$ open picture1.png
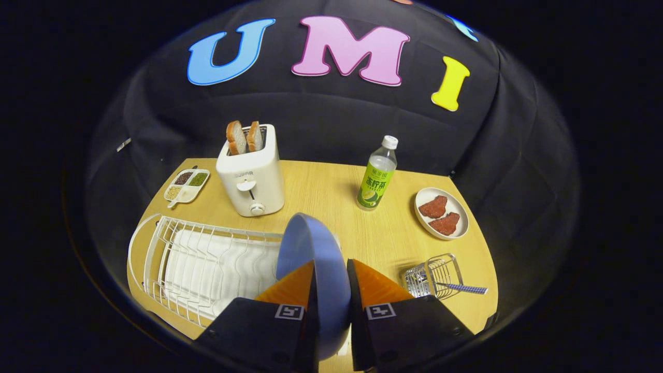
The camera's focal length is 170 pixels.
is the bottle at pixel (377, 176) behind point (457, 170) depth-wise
Nope.
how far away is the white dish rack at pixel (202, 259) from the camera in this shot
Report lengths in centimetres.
24.3 cm.
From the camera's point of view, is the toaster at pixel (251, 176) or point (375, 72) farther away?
Point (375, 72).
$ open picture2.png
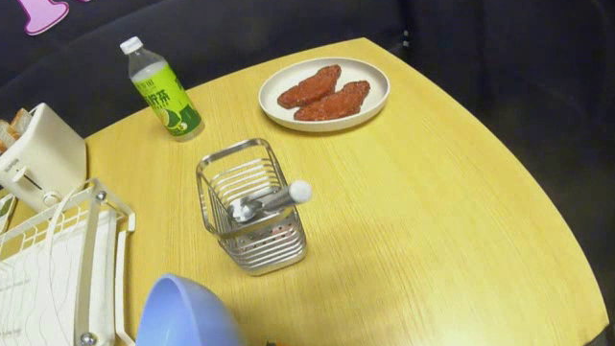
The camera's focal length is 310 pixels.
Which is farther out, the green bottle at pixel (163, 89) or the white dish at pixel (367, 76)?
The white dish.
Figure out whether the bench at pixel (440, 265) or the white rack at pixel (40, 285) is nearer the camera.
The bench.
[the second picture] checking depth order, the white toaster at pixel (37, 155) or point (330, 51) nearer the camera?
The white toaster at pixel (37, 155).
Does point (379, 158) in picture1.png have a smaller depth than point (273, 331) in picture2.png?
Nope.
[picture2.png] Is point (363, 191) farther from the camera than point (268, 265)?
Yep.
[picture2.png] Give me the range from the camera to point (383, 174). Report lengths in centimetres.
36.3 cm.
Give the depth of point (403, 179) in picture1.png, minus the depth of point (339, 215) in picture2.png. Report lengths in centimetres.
22.1 cm.
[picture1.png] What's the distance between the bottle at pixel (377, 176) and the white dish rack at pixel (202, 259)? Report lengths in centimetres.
42.6 cm.
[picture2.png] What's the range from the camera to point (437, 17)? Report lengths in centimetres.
71.1 cm.
